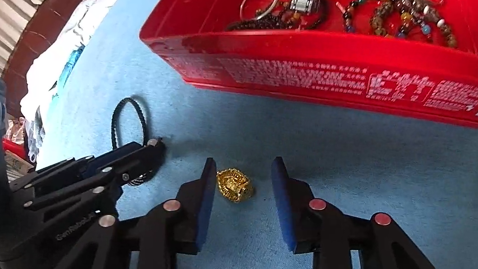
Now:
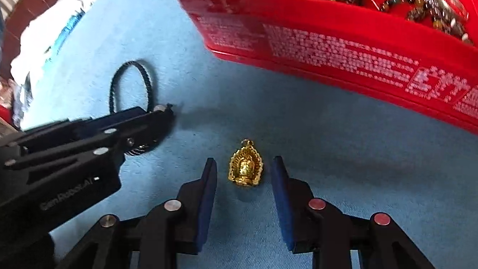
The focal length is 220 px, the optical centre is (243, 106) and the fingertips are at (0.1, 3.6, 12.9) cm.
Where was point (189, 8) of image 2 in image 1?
[157, 52]
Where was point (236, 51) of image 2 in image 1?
[207, 81]
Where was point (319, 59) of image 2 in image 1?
[274, 80]
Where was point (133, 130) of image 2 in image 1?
[128, 166]
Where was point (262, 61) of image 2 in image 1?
[229, 87]
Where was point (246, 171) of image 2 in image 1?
[234, 188]
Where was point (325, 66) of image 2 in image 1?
[283, 85]
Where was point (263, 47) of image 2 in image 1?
[226, 76]
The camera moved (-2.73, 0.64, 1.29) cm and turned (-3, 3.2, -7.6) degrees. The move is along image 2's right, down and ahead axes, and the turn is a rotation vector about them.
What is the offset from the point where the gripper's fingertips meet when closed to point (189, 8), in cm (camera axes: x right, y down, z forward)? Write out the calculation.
Same point in image 1: (157, 52)
Lens distortion: large, but it has little effect on this depth
Without the rotation = (157, 52) rotated by (3, -3.2, 7.6) degrees = (150, 26)
Parallax in x = 150 − 189 = -39 px
Pixels from centre = 150 − 243 = -93 px
Depth = (focal length × move right − pixels from centre × move ahead) / parallax = (220 × (-2.73) − (-93) × 1.29) / (-39) = (-600.6 − (-119.97)) / (-39) = -480.63 / (-39) = 12.3 cm
Right of the camera ≈ -3.3 cm
Down from the camera ≈ -6.0 cm
Offset = (right, down, depth) − fingertips = (-3.3, -6.0, 12.3) − (0.1, 3.6, 12.9) = (-3.4, -9.6, -0.6) cm
If I closed now, would that point be between the fingertips? no
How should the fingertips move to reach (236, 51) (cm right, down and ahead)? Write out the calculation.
Same point in image 1: (207, 81)
Lens distortion: small
Without the rotation = (207, 81) rotated by (3, -3.2, 7.6) degrees = (198, 63)
Parallax in x = 198 − 236 = -38 px
Pixels from centre = 198 − 243 = -45 px
Depth = (focal length × move right − pixels from centre × move ahead) / parallax = (220 × (-2.73) − (-45) × 1.29) / (-38) = (-600.6 − (-58.05)) / (-38) = -542.55 / (-38) = 14.3 cm
Right of the camera = (x − centre x) × depth / focal length = (236 − 243) × 14.3 / 220 = -0.5 cm
Down from the camera = (y − centre y) × depth / focal length = (51 − 106) × 14.3 / 220 = -3.6 cm
Offset = (right, down, depth) − fingertips = (-0.5, -3.6, 14.3) − (0.1, 3.6, 12.9) = (-0.6, -7.2, 1.4) cm
If I closed now, would that point be between the fingertips? no
